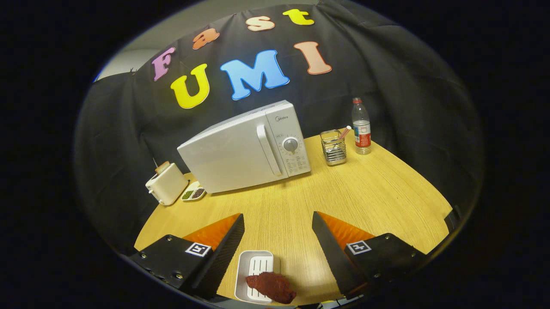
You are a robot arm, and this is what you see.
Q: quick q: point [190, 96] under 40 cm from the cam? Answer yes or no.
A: no
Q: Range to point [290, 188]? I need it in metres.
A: 0.400
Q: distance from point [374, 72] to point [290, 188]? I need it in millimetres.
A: 783
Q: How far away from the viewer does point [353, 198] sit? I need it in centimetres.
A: 29.4
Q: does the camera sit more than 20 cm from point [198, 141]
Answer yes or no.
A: yes
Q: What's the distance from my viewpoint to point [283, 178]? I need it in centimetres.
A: 43.8
